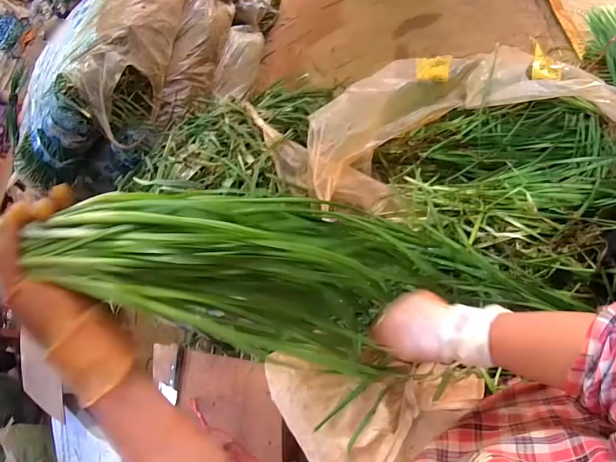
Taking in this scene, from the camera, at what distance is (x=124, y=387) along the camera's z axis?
233mm

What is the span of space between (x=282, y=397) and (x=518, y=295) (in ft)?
1.221

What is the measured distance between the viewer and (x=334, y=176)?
0.666m

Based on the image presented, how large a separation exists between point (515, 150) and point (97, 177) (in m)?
1.162

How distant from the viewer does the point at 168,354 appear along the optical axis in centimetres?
75.6

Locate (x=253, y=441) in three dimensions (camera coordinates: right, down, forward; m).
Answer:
(-0.117, 0.361, 0.614)

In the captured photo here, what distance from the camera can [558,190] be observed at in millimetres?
572

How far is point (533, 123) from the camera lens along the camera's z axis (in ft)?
2.089

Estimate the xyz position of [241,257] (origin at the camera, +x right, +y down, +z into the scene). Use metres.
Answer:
(-0.050, 0.019, 0.288)

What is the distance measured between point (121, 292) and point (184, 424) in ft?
0.333

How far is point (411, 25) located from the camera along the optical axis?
3.422ft

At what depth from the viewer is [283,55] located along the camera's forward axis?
4.126 ft

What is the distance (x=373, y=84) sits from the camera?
68.4 cm

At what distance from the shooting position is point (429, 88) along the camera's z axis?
70.8cm

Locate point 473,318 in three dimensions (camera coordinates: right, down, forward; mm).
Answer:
(146, 79, 319)
